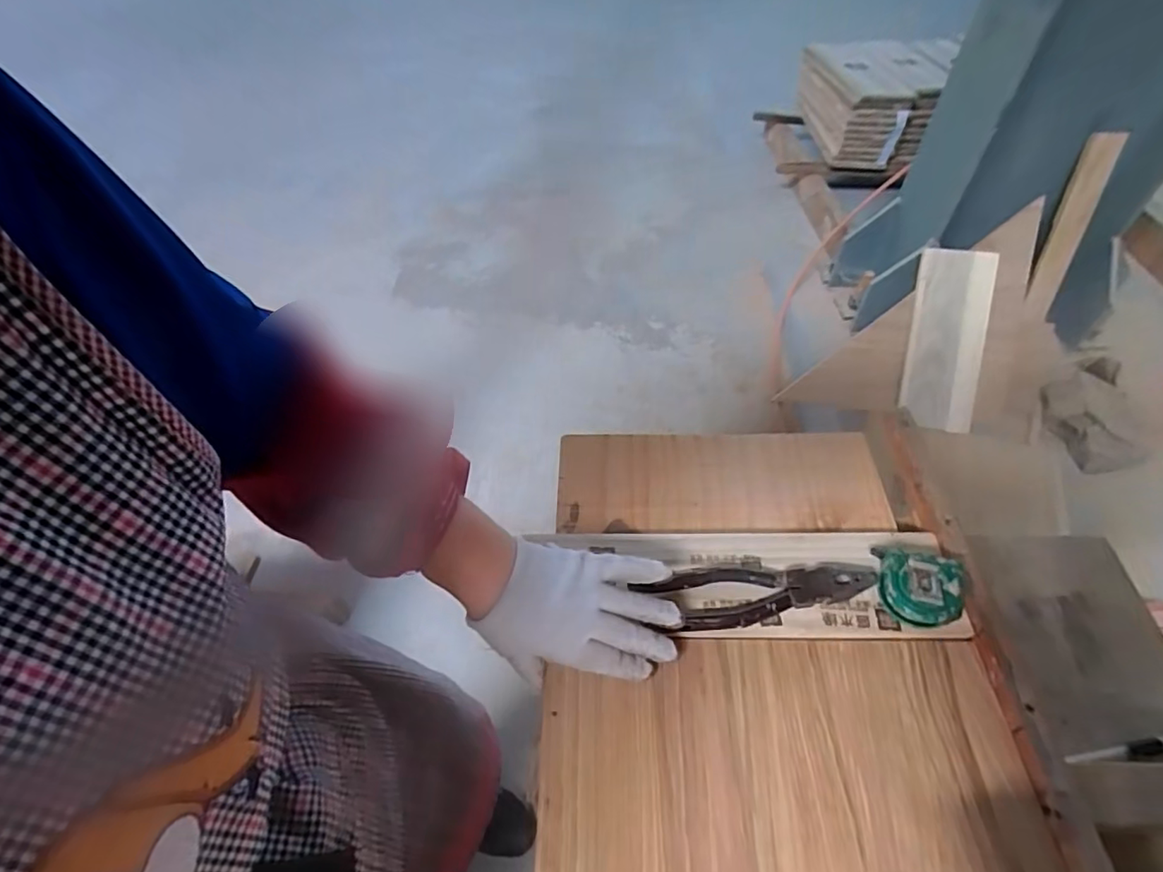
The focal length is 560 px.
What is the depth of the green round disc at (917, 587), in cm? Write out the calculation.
Edge pixels: (877, 586), (965, 586)
Physical size: about 7.1 cm
Apparent size = 965 - 877 = 88 px
Depth = focal length * physical size / apparent size = 560 * 7.1 / 88 = 45.2 cm
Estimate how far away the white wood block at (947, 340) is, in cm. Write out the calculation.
Edge pixels: (961, 249), (932, 428)
Physical size: about 37.0 cm
Apparent size = sqrt((961 - 932)^2 + (428 - 249)^2) = 181 px
Depth = focal length * physical size / apparent size = 560 * 37.0 / 181 = 114.5 cm
